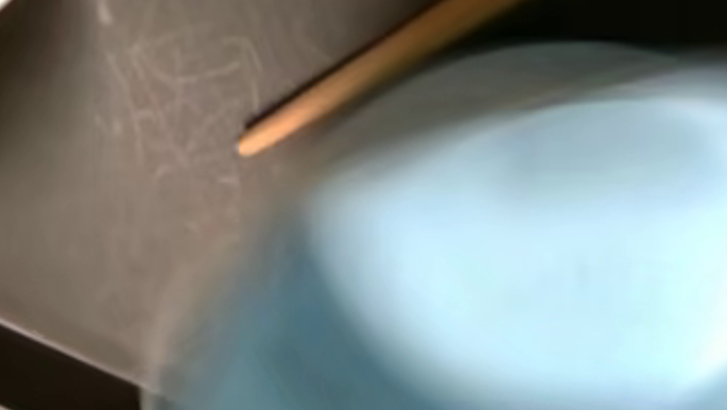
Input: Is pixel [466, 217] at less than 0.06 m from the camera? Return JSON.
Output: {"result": false}
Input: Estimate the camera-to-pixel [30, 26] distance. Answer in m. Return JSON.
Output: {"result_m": 0.132}
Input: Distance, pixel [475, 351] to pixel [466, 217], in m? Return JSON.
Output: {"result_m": 0.030}
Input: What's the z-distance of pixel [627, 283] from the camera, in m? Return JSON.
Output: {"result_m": 0.141}
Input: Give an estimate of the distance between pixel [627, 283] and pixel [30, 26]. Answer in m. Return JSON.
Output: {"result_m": 0.119}
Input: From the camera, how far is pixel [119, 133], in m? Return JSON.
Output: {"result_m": 0.143}
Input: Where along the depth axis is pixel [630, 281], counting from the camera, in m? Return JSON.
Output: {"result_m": 0.141}
